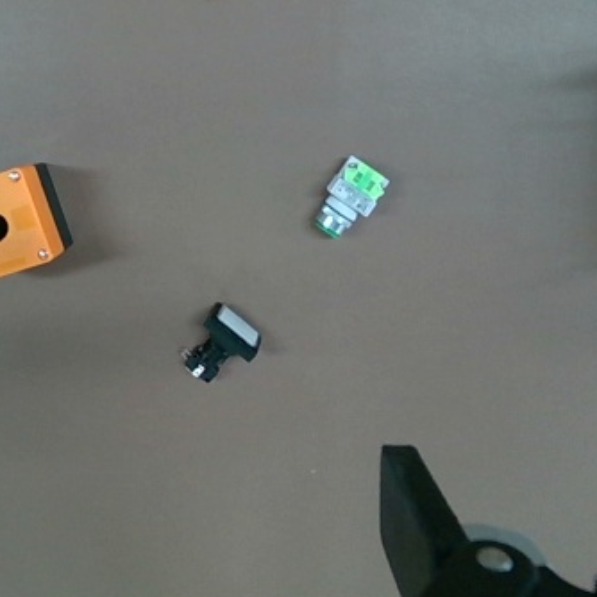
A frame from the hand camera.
Relative to my fingertips, how far to the side is the white-green part without red cap at (x=354, y=190)? Reply in plain English.
Answer:
Close to 11.5 centimeters right.
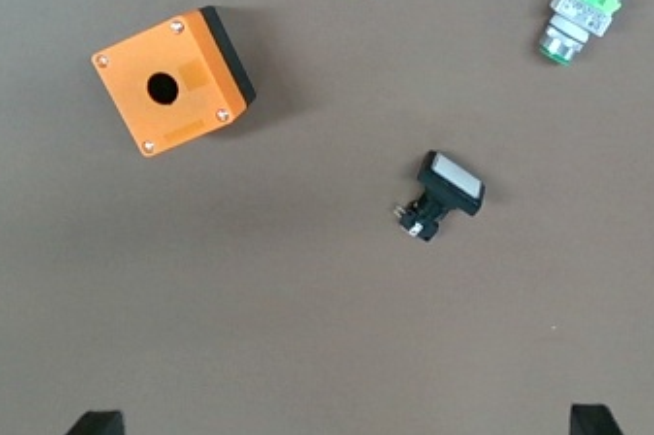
Relative to my fingertips, how far to the side is the white-green part without red cap at (x=585, y=4)? Reply in plain English.
Answer:
Close to 13.3 centimeters right.
